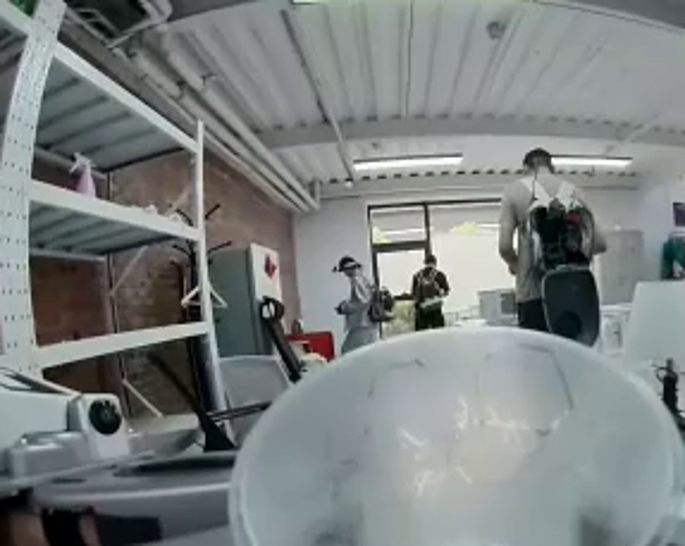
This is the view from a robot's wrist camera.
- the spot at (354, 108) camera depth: 3.54 metres
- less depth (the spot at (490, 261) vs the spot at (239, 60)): the spot at (239, 60)
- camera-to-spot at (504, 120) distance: 3.51 metres
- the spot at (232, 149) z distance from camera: 3.48 metres
